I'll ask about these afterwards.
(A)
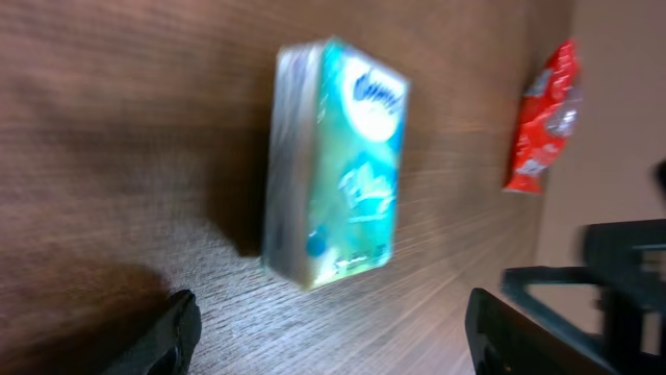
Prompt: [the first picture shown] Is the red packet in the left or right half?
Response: Right.

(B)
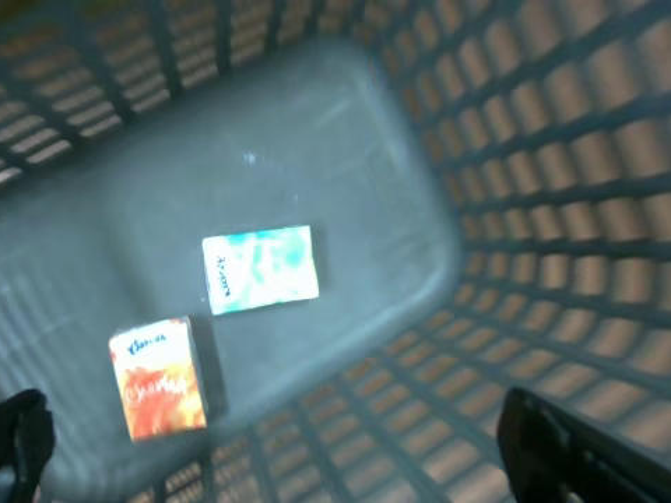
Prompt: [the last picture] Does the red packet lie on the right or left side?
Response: Left.

